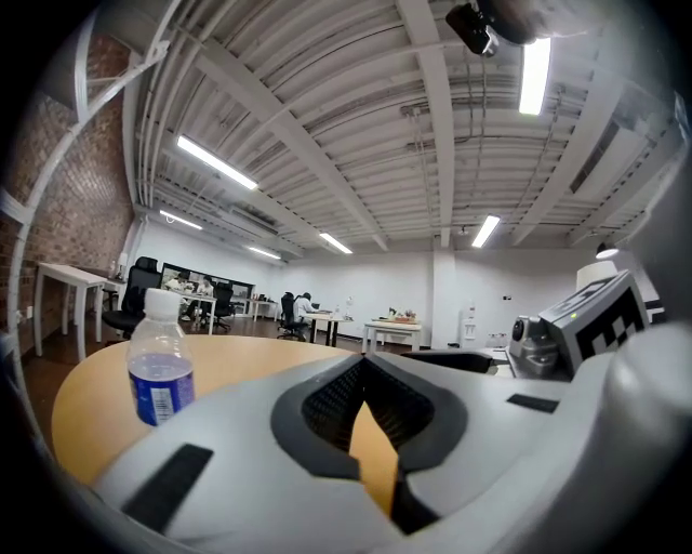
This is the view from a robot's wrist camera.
### How much depth separates pixel (390,210) from pixel (380,316)? Tell me briefly.
Roughly 3.3 ft farther from the camera.

### distance from camera to pixel (292,356)? Tell me briefly.
Approximately 1.9 ft.

### Which one's nearer, pixel (280,237) or pixel (249,143)? Tell me briefly.
Pixel (249,143) is in front.

